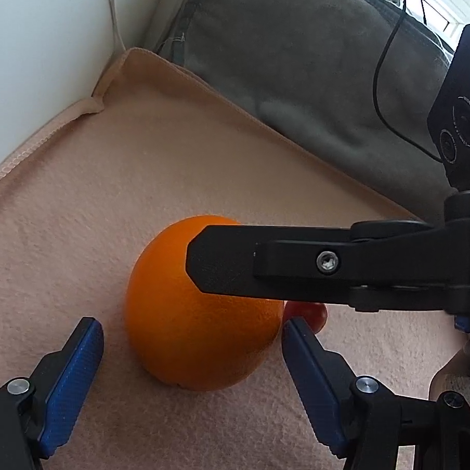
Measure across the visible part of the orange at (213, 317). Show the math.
Physical span ≈ 5.9 cm
Edges: (143, 250), (261, 363)
Apparent span = sqrt((261 - 143)^2 + (363 - 250)^2) = 163 px
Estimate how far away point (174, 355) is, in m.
0.098
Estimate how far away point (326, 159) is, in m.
0.310
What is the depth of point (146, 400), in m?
0.114
